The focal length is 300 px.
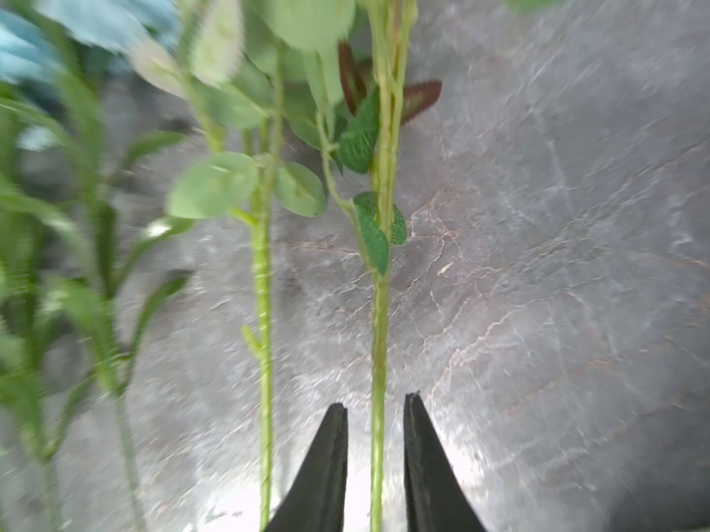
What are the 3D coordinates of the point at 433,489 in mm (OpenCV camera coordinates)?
(17, 46, 66)

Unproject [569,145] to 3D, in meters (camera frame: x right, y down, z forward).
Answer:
(0.105, -0.055, 0.140)

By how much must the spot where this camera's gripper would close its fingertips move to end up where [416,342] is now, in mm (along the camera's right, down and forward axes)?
(25, -13, 50)

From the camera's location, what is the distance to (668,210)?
0.445 ft

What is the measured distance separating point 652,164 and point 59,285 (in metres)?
0.283

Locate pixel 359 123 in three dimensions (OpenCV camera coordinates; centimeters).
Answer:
(0.2, -4.7, 10.3)

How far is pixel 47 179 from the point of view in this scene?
0.163m

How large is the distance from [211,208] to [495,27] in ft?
0.513

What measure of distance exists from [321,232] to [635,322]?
0.518ft

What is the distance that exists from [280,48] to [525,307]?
5.82 inches

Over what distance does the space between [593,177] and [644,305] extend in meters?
0.063

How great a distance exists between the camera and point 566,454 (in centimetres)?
14.0

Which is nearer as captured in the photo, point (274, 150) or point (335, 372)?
point (274, 150)

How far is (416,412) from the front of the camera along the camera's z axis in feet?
0.294

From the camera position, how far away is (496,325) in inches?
5.63

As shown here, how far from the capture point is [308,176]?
134 millimetres

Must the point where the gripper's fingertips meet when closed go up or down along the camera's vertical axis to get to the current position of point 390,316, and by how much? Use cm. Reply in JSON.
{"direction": "up", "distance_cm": 2.5}

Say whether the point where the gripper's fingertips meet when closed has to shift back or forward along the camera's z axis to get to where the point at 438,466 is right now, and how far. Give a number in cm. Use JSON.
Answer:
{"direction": "back", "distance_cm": 2.5}

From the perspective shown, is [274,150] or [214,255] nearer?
[274,150]

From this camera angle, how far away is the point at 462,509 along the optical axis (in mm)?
61

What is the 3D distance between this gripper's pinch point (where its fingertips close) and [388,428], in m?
0.058

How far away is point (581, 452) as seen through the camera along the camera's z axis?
5.50 inches

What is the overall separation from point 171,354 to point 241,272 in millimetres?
53

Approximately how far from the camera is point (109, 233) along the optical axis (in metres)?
0.137

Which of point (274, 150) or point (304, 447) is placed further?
point (304, 447)
